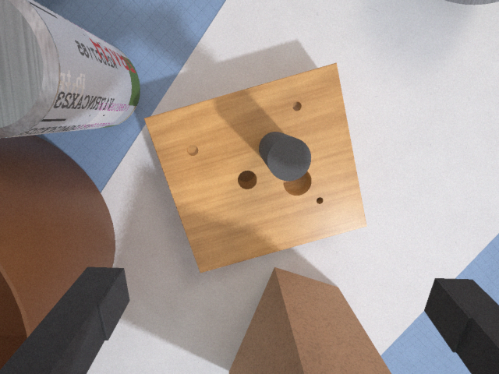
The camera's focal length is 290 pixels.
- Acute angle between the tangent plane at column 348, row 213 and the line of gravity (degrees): 90 degrees
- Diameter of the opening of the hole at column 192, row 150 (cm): 0.8 centimetres
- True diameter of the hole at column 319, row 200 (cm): 0.6 centimetres
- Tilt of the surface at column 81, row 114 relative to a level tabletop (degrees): 90 degrees
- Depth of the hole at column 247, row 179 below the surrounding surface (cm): 2.6 centimetres
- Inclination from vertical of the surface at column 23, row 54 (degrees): 90 degrees
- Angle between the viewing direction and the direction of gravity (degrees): 15 degrees
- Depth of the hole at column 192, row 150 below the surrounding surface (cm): 0.3 centimetres
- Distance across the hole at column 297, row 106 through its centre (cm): 0.7 centimetres
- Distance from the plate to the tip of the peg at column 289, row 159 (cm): 5.5 centimetres
